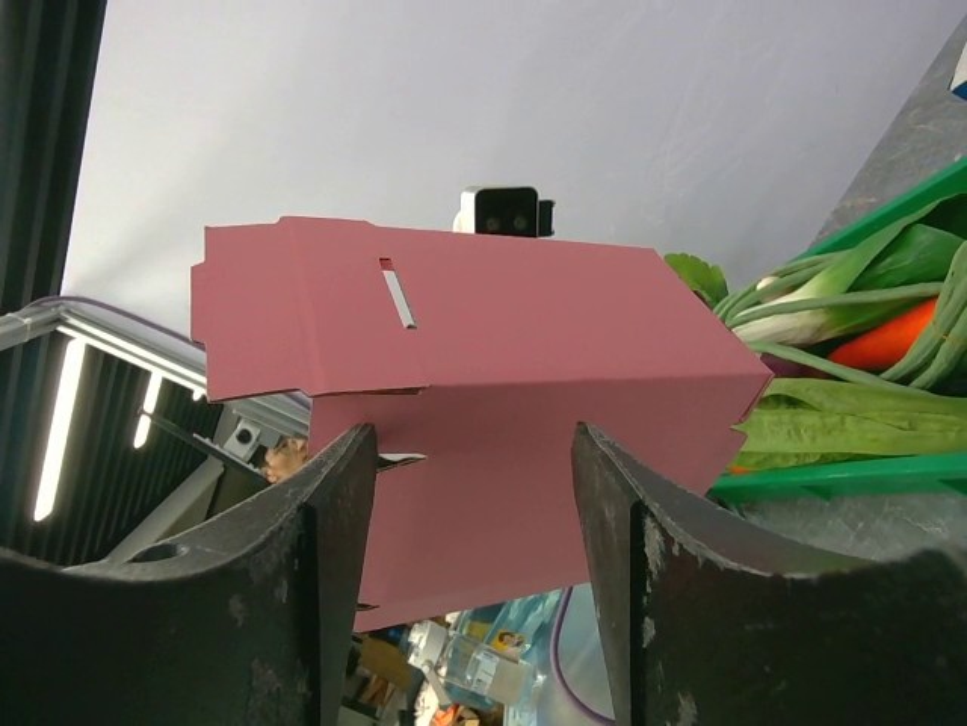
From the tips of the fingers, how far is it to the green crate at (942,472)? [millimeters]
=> Close to 323 millimeters.
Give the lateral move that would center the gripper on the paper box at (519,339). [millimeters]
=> From here, 14 millimeters right.
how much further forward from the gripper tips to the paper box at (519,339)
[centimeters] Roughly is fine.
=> 3 centimeters from the fingertips.
